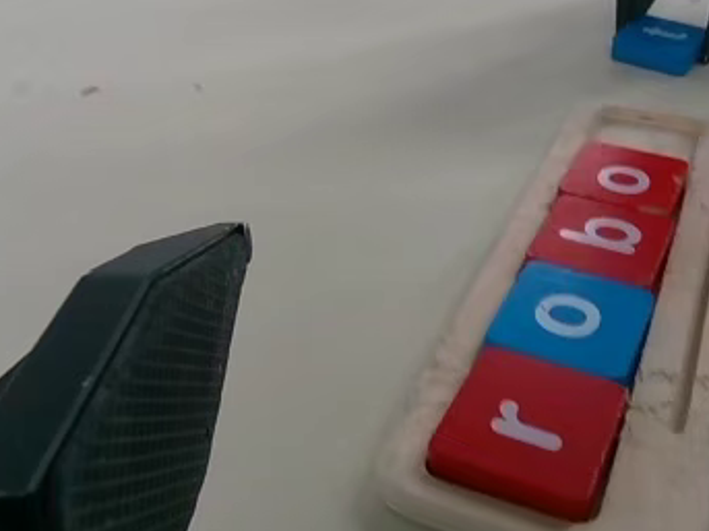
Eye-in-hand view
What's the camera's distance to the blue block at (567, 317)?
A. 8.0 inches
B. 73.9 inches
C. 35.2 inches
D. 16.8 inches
A
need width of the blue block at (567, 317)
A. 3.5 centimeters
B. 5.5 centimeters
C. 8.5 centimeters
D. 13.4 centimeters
A
